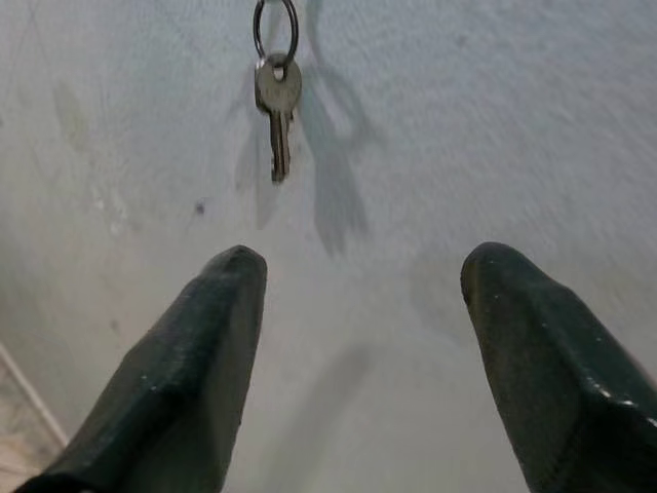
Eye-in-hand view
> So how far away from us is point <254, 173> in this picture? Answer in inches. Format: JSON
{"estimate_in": 7.5}
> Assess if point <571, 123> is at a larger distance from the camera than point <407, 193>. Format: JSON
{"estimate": false}
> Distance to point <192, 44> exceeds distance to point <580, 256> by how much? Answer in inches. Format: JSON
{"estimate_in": 3.0}
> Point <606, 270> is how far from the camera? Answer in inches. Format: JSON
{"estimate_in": 4.3}
